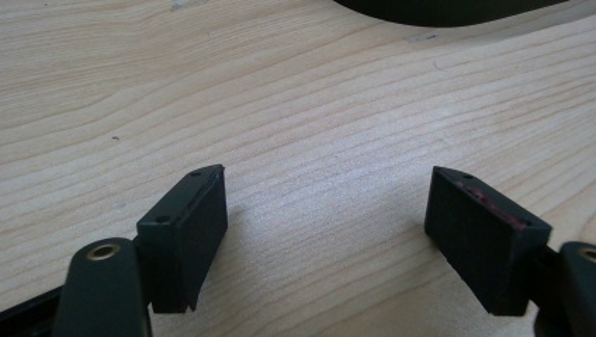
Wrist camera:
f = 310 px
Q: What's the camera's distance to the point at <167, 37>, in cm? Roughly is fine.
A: ~15cm
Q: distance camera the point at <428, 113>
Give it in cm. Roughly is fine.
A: ~13cm
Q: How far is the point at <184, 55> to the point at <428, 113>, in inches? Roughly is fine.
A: ~5in
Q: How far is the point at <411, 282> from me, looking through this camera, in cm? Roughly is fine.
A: ~10cm
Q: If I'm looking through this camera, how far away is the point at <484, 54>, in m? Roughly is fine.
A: ~0.15m
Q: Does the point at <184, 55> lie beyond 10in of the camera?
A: nope
